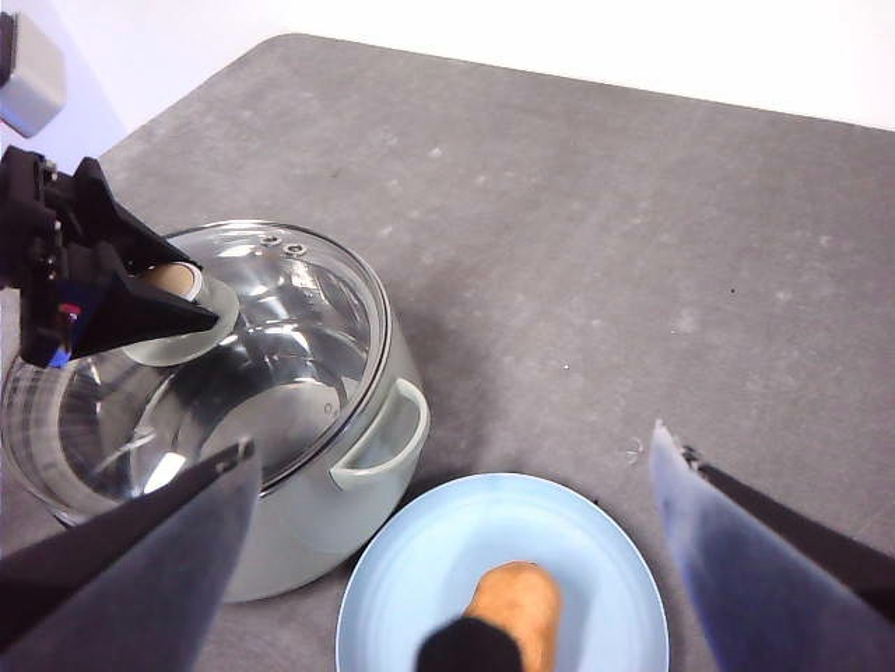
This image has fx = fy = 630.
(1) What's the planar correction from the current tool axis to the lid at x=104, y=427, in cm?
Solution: 24.7 centimeters to the left, 14.9 centimeters down.
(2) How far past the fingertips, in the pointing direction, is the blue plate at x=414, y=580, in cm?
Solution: 22.1 centimeters.
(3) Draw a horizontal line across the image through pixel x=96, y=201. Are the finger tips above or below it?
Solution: Below.
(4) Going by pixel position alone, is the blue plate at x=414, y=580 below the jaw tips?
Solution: Yes.
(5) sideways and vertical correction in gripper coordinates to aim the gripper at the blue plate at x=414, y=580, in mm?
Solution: 29 millimeters to the left, 235 millimeters down.
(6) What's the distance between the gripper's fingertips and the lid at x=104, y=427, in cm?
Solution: 39.9 centimeters.
